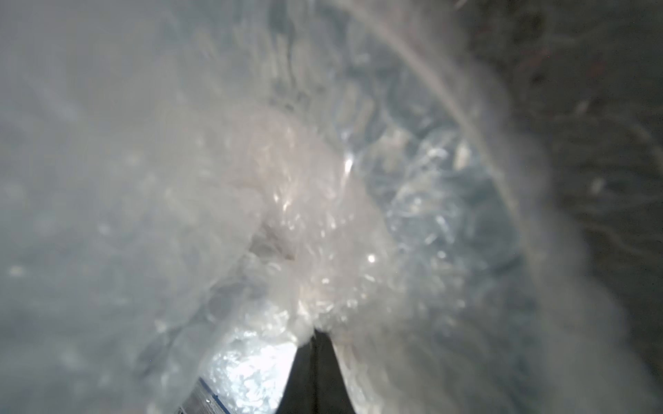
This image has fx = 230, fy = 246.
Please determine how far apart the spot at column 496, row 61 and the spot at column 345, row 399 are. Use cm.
Roughly 8.1 cm.
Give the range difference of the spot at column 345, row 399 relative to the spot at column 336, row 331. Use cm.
Estimated -2.6 cm.
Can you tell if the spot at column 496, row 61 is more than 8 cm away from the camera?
no
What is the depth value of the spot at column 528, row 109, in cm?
About 4.5 cm.
